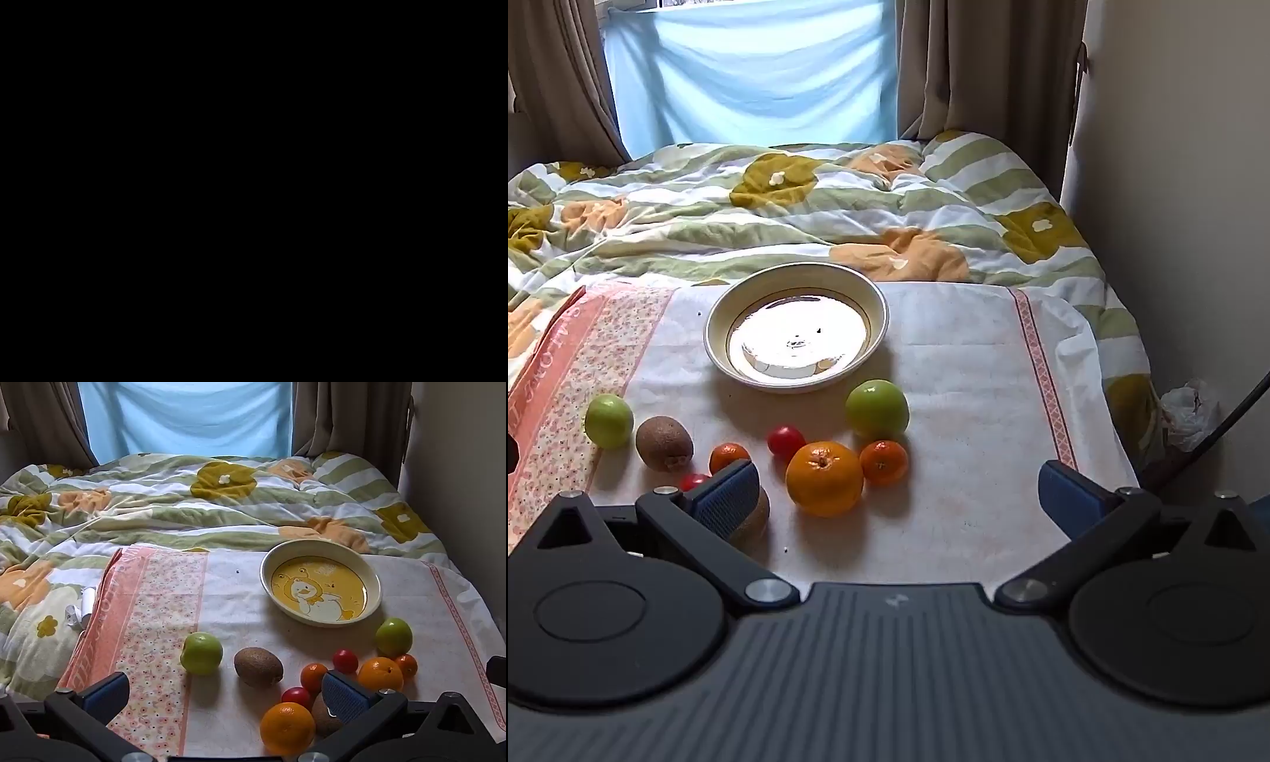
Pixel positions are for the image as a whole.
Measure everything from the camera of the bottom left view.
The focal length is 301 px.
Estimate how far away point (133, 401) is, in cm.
130.5
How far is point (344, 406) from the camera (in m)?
1.043
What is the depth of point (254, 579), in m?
0.504
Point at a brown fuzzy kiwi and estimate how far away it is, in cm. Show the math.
Position in the image: (258, 667)
Endpoints: (234, 667), (283, 667)
Apparent size = 283 - 234 = 49 px
Physical size: about 5.8 cm
Distance from the camera = focal length * physical size / apparent size = 301 * 5.8 / 49 = 35.6 cm
